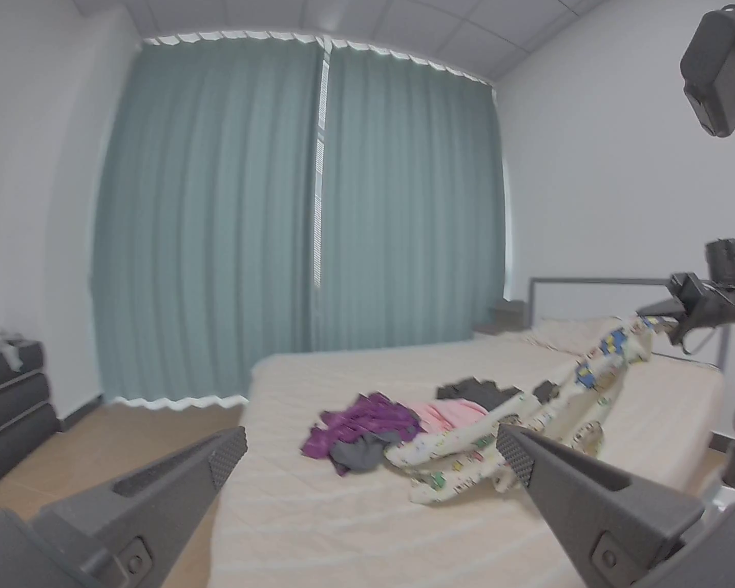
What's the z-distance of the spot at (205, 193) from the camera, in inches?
61.0 in.
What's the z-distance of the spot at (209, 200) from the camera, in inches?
61.4 in.
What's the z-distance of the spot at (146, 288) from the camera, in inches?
57.5 in.
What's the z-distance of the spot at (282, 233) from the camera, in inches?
67.1 in.
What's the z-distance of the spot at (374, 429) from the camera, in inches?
21.9 in.
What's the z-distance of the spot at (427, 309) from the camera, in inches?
80.2 in.
